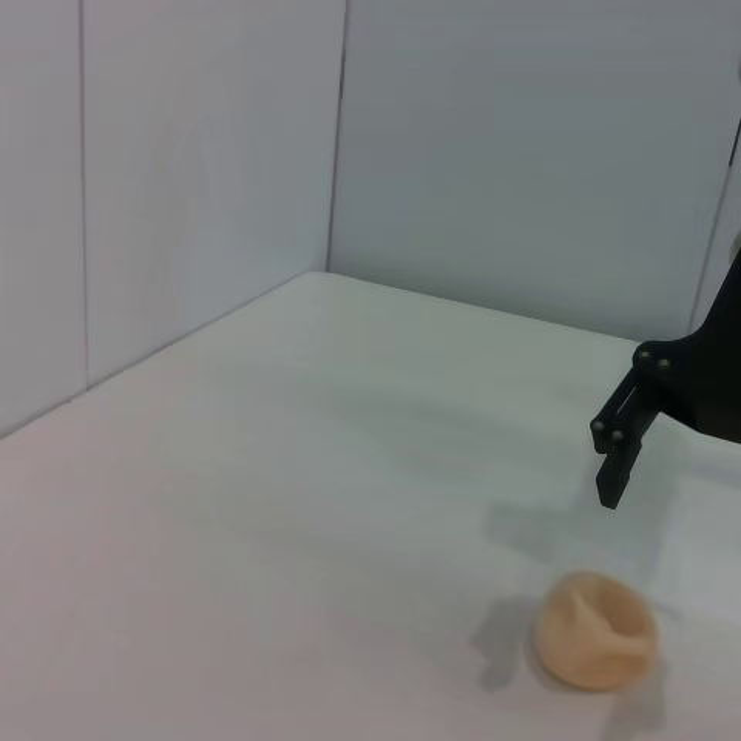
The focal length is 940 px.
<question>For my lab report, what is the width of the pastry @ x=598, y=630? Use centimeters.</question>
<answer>6.2 centimeters.</answer>
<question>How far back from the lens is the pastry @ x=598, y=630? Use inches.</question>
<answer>17.8 inches.</answer>
